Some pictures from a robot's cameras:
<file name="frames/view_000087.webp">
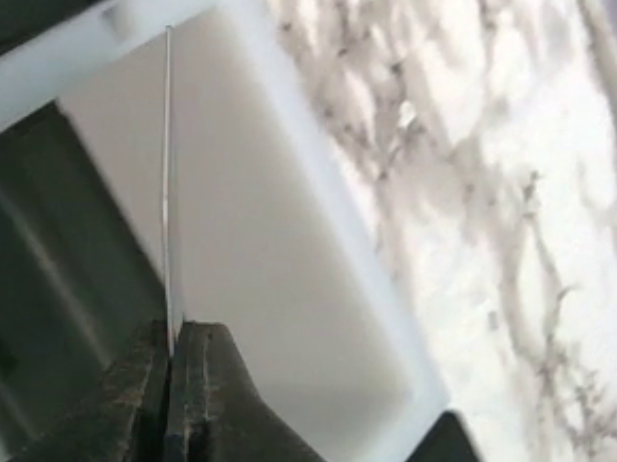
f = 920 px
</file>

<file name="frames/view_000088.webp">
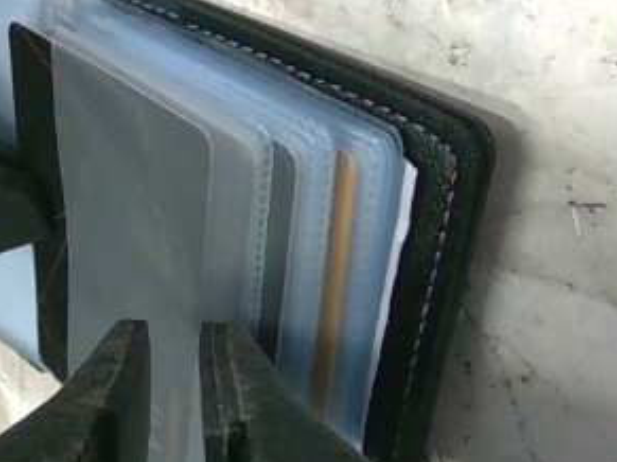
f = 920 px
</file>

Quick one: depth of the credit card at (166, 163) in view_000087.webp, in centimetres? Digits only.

21.6

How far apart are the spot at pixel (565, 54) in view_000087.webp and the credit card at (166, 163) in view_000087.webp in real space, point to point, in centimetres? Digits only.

26.9

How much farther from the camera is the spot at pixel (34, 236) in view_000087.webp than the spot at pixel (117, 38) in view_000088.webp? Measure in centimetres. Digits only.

7.9

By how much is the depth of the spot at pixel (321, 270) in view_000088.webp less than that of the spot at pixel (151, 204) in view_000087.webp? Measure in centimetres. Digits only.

9.7

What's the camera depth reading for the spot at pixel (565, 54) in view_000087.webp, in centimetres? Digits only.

43.0

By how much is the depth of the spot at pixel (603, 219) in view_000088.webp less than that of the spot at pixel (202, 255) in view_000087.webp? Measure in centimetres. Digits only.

10.8

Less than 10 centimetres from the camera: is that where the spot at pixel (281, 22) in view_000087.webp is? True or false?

False.

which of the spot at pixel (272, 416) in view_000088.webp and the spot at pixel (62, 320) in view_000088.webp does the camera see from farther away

spot at pixel (62, 320) in view_000088.webp

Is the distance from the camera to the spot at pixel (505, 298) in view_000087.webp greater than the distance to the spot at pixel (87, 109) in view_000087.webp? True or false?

True.

